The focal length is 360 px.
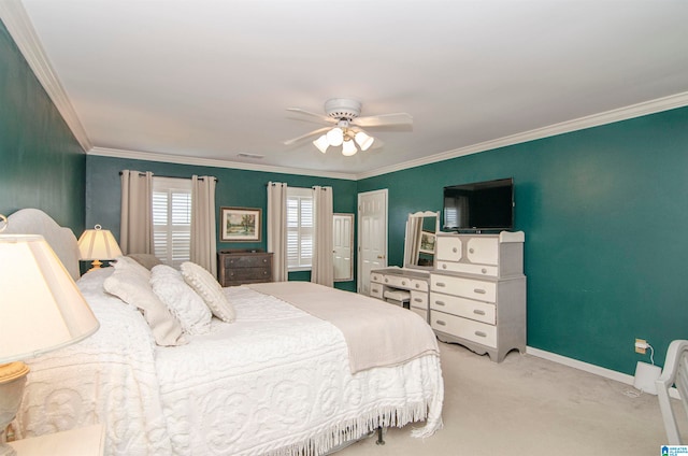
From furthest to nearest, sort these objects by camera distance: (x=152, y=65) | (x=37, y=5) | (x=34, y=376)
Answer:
(x=152, y=65)
(x=37, y=5)
(x=34, y=376)

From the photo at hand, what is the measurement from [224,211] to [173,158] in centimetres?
105

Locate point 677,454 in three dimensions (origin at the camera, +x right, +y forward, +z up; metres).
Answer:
(1.20, 1.28, -0.81)

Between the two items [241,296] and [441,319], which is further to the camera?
[441,319]

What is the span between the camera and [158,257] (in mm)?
5129

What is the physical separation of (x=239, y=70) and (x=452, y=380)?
3.12 metres

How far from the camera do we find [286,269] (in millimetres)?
6023

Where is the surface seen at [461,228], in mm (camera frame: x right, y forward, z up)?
(1478, 4477, -7)

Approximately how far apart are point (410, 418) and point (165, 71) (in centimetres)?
288

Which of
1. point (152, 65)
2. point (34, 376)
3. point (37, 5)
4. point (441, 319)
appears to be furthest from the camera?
point (441, 319)

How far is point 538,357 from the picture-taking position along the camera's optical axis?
3.91m

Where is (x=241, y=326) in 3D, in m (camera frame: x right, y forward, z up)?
(-0.64, 2.22, -0.61)

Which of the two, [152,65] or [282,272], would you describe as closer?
[152,65]

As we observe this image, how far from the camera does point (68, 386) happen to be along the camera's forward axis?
4.68 ft

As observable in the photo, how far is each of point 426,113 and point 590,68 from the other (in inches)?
49.9

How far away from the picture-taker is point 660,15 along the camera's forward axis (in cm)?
182

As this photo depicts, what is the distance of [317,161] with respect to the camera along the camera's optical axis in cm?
561

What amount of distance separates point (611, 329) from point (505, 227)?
1.34m

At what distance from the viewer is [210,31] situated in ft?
6.47

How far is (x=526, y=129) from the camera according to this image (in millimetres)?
3869

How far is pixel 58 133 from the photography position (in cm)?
297

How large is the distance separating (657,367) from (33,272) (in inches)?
165

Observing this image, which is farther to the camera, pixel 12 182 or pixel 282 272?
pixel 282 272
